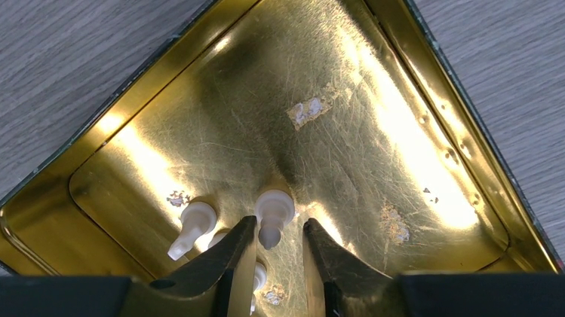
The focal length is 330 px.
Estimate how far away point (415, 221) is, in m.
0.164
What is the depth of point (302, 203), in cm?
16.4
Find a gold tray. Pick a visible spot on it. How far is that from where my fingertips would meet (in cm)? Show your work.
Where the fingertips would meet: at (277, 224), depth ≈ 14.9 cm
Gold tray: at (298, 97), depth ≈ 14.5 cm
Forward = object depth − fingertip depth = 14.5 − 14.9 = -0.4 cm
Right of the fingertips ≈ 0.9 cm
Down from the fingertips ≈ -5.7 cm
Total distance = √(forward² + right² + down²) = √((-0.4)² + 0.9² + (-5.7)²) = 5.8 cm
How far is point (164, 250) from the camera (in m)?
0.179
